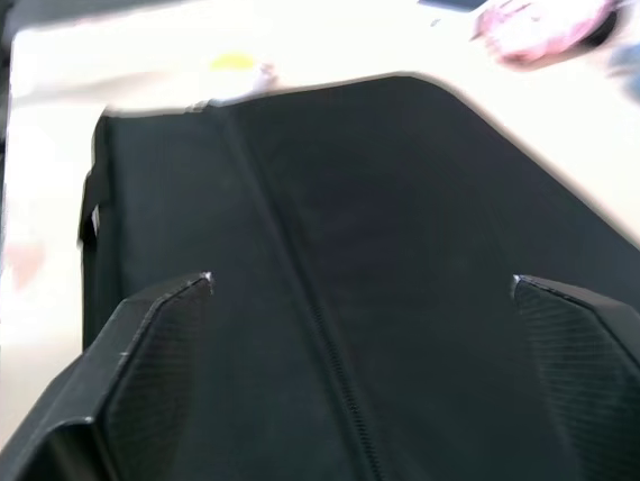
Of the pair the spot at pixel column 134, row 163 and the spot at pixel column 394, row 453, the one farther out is the spot at pixel column 134, row 163.
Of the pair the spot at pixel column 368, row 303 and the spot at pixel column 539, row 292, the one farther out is the spot at pixel column 368, row 303.
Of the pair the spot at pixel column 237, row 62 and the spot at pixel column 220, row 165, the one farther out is the spot at pixel column 237, row 62.
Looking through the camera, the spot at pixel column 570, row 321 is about 8.0 centimeters away.
